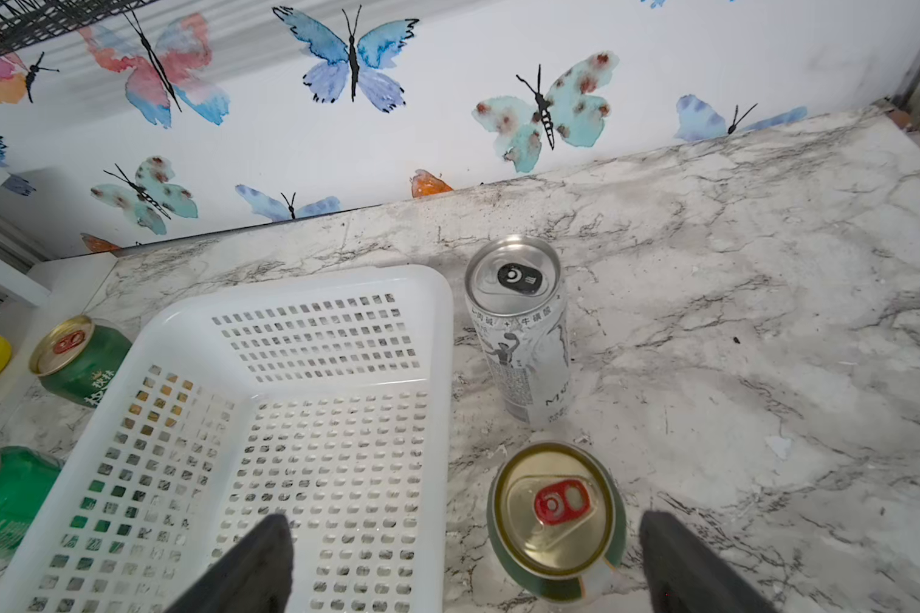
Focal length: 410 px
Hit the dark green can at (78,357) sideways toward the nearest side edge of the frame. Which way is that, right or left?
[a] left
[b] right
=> a
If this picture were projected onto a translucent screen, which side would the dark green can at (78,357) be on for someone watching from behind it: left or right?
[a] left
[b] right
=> b
